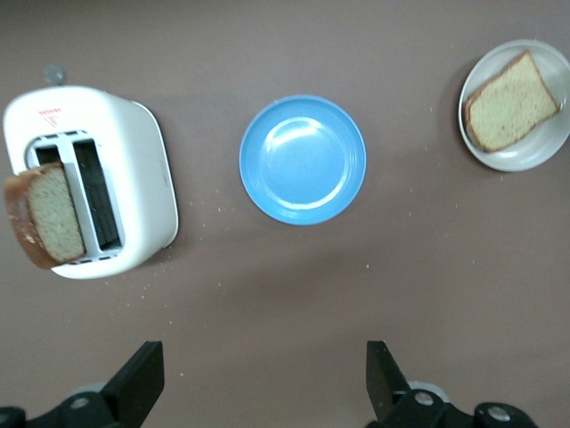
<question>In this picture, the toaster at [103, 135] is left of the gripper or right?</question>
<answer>left</answer>
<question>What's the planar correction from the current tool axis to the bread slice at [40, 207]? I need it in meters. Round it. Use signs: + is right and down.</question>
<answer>-0.24, -0.06</answer>
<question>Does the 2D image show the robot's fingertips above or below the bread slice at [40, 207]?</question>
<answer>below</answer>
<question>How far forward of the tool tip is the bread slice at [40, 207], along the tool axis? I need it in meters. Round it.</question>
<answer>0.18</answer>
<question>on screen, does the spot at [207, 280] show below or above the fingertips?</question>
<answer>above</answer>
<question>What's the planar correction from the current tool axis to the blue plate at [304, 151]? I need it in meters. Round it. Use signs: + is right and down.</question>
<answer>0.03, -0.13</answer>
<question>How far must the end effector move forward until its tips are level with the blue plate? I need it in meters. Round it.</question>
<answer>0.40</answer>
